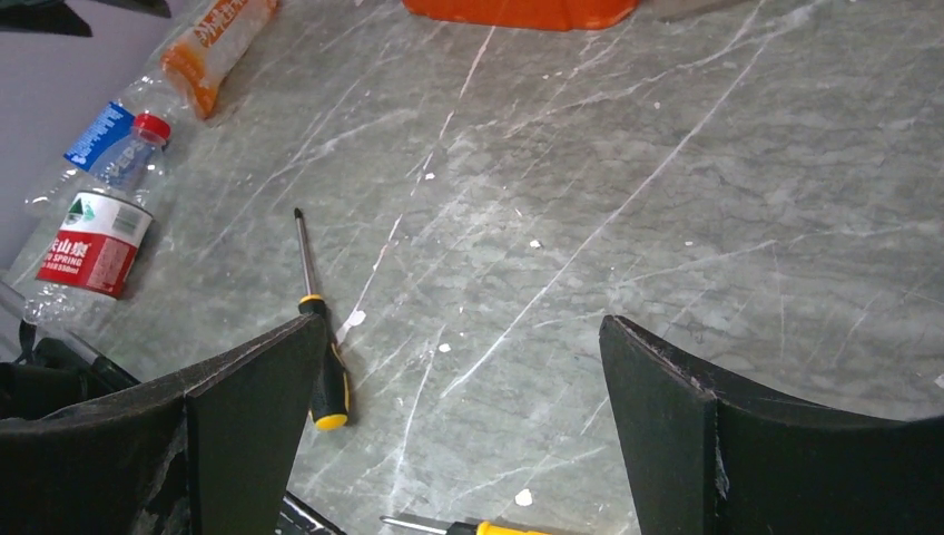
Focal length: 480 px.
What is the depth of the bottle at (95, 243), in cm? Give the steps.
True size ≈ 22.7 cm
Opposite edges: (61, 325), (150, 115)
Apparent size = √((150 − 61)² + (325 − 115)²) = 228 px
Distance = focal length × true size / apparent size = 480 × 22.7 / 228 = 47.8 cm
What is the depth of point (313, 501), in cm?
32.6
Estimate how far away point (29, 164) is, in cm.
58.2
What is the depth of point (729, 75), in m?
0.329
